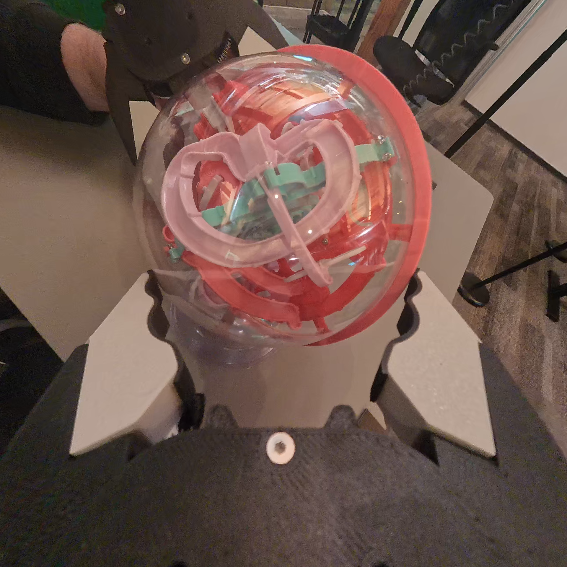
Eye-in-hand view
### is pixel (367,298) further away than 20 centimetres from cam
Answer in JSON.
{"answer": false}

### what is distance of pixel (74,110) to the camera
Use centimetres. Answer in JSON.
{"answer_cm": 24.2}

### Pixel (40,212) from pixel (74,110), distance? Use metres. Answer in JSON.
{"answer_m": 0.116}

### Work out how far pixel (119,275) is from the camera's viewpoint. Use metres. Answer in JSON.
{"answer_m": 0.210}

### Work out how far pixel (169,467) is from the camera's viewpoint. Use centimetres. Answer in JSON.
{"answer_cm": 4.6}

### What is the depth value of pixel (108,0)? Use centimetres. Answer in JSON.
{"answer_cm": 14.3}

